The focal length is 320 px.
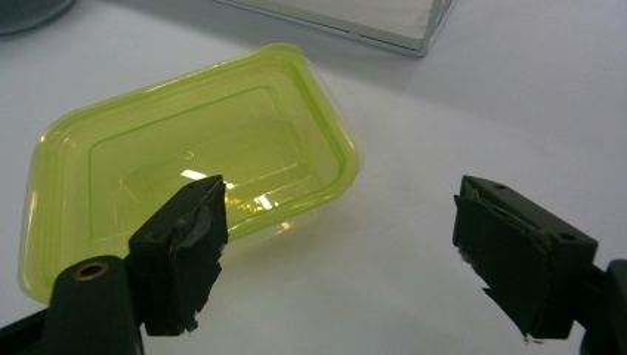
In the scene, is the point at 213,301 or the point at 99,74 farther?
the point at 99,74

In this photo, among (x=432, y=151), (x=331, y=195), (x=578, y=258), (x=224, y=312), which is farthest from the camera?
(x=432, y=151)

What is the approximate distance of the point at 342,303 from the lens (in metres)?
0.163

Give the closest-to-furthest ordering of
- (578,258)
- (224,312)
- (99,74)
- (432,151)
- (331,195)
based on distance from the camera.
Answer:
(578,258) < (331,195) < (224,312) < (432,151) < (99,74)

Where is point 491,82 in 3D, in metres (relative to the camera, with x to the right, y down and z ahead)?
(0.130, -0.069, 0.233)

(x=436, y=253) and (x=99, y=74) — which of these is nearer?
(x=436, y=253)

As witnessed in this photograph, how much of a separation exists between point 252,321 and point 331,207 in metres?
0.075

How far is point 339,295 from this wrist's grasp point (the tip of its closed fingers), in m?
0.076

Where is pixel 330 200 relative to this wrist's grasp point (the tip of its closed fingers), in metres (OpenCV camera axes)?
(-0.001, 0.004, 0.027)

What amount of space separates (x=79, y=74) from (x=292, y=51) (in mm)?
210

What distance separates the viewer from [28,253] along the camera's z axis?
0.447ft

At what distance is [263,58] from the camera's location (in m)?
0.192

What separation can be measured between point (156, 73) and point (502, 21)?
11.55 inches

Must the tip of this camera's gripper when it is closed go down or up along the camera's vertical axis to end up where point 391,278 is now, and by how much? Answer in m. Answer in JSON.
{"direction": "down", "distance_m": 0.047}

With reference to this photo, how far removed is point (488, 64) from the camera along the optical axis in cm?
24.2

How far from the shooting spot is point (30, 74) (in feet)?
0.924

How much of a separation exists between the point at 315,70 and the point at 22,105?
0.241 meters

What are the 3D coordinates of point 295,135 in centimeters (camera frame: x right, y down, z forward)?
(-0.9, -2.2, 16.9)

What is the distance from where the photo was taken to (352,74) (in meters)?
0.250

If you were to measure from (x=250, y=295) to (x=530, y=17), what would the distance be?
1.003 ft

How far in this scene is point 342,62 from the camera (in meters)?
0.258

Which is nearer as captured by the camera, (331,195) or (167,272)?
(167,272)

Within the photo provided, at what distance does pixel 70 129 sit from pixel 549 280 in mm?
216

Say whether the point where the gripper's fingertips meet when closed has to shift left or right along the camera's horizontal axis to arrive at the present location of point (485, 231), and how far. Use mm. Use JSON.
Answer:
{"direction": "right", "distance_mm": 35}

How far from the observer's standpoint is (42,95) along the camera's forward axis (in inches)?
10.51

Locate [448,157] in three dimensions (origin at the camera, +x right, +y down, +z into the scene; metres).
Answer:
(0.086, -0.012, 0.204)

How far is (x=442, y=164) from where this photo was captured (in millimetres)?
201
